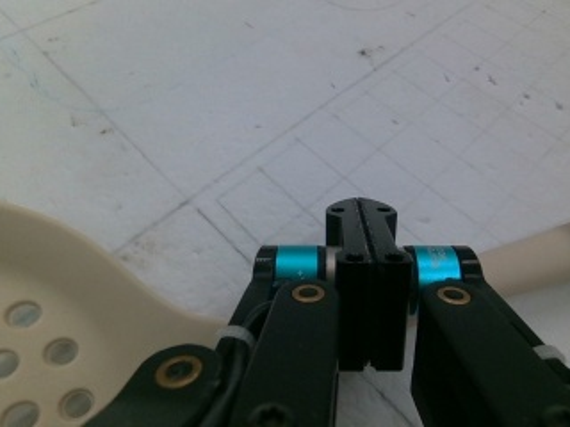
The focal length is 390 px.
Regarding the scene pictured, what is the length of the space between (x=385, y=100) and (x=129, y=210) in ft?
0.356

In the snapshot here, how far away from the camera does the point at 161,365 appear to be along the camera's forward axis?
5.6 cm

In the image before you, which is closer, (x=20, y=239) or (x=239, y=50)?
(x=20, y=239)

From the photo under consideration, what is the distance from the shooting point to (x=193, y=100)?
0.161 m

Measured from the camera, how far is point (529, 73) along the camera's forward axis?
168 millimetres

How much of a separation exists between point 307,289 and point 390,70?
0.440 ft

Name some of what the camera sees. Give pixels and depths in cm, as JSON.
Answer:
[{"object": "slotted spoon", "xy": [24, 294], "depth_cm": 10.0}]

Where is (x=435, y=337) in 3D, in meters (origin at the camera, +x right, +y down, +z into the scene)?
(0.025, 0.020, 0.061)

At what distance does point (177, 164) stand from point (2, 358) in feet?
0.250

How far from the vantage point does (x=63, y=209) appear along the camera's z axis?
13.6cm

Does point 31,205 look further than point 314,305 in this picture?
Yes

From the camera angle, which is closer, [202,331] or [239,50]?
[202,331]

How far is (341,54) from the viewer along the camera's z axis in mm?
176

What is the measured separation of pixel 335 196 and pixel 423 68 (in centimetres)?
8.3

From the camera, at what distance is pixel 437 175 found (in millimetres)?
140

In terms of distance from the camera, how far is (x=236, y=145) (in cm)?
14.9

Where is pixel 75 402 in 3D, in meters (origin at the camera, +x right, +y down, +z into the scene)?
(-0.046, 0.042, 0.090)

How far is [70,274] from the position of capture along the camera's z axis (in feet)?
0.332
